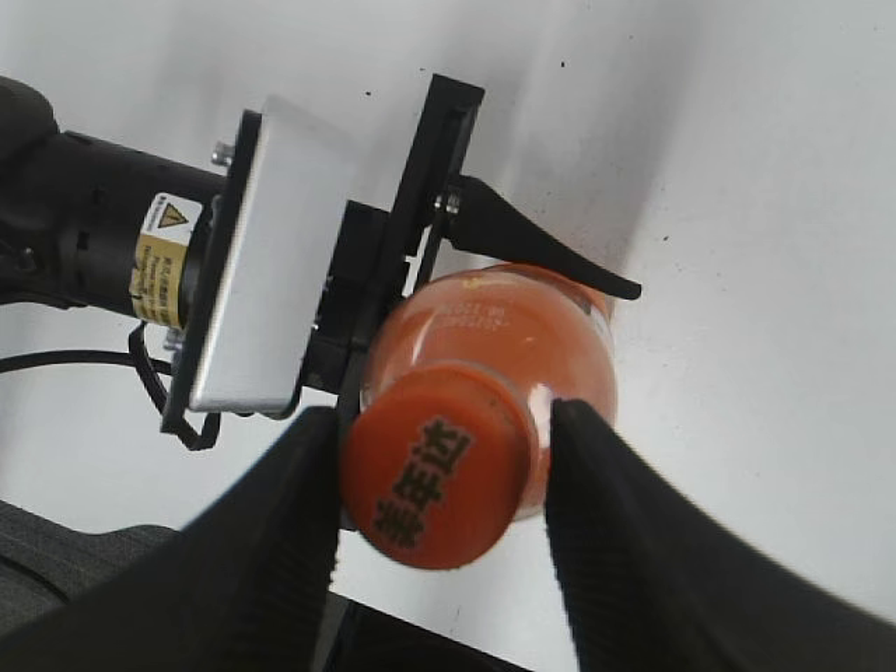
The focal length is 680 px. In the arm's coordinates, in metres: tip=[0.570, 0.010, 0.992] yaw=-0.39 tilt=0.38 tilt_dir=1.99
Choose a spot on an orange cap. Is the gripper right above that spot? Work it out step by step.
Orange cap: pixel (437, 455)
Spot straight below the gripper: (444, 455)
Offset right in the picture ≈ 0.003 m
Offset up in the picture ≈ 0.008 m
Picture right, in the arm's axes = (cos(yaw), sin(yaw)) = (cos(-0.39), sin(-0.39)) = (0.925, -0.380)
Picture up, in the arm's axes = (-sin(yaw), cos(yaw)) = (0.380, 0.925)
Move = offset right × picture right + offset up × picture up = 0.003 × (0.925, -0.380) + 0.008 × (0.380, 0.925) = (0.006, 0.006) m
Goal = tip + move = (0.570, 0.010) + (0.006, 0.006) = (0.576, 0.016) m
Length of the move = √(0.006² + 0.006²) = 0.008 m
Lined up (within 0.02 m)? 0.008 < 0.02, so yes
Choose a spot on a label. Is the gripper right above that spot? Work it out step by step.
Label: pixel (172, 216)
Spot straight below the gripper: (444, 455)
Offset right in the picture ≈ -0.108 m
Offset up in the picture ≈ 0.039 m
Picture right, in the arm's axes = (cos(yaw), sin(yaw)) = (cos(-0.39), sin(-0.39)) = (0.925, -0.380)
Picture up, in the arm's axes = (-sin(yaw), cos(yaw)) = (0.380, 0.925)
Move = offset right × picture right + offset up × picture up = -0.108 × (0.925, -0.380) + 0.039 × (0.380, 0.925) = (-0.085, 0.077) m
Goal = tip + move = (0.570, 0.010) + (-0.085, 0.077) = (0.485, 0.087) m
Length of the move = √((-0.085)² + 0.077²) = 0.115 m
Lined up (within 0.02 m)? 0.115 ≥ 0.02, so no
